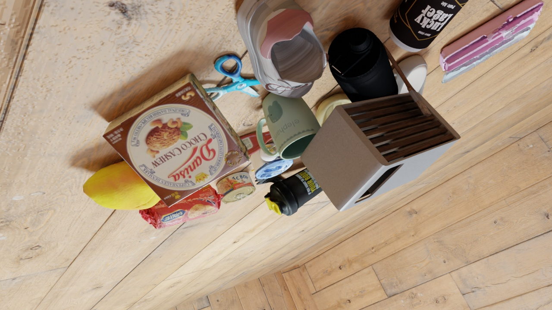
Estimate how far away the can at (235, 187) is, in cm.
94.1
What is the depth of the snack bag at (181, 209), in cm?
85.2
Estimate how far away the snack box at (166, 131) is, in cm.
55.9
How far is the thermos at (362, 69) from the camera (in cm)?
63.7
